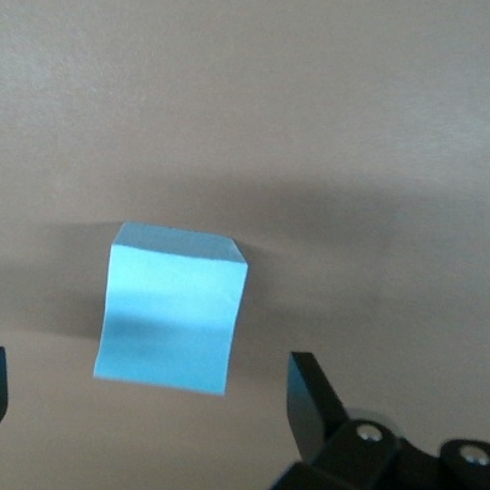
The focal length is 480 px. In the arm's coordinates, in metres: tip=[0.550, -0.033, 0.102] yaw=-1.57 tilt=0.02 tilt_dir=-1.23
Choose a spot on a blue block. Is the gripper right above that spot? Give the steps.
Blue block: pixel (175, 279)
Going straight down, the gripper lands at: (152, 328)
Error right in the image ~ 0.011 m
Error up in the image ~ 0.022 m
Image right, in the arm's axes = (cos(yaw), sin(yaw)) = (cos(-1.57), sin(-1.57)) = (0.001, -1.000)
Image up, in the arm's axes = (-sin(yaw), cos(yaw)) = (1.000, 0.001)
Move = error right * image right + error up * image up = 0.011 * (0.001, -1.000) + 0.022 * (1.000, 0.001) = (0.022, -0.011) m
Target = tip + move = (0.550, -0.033) + (0.022, -0.011) = (0.572, -0.044) m
Length of the move = sqrt(0.022**2 + (-0.011)**2) = 0.025 m
Lined up (within 0.02 m)? 0.025 >= 0.02, so no
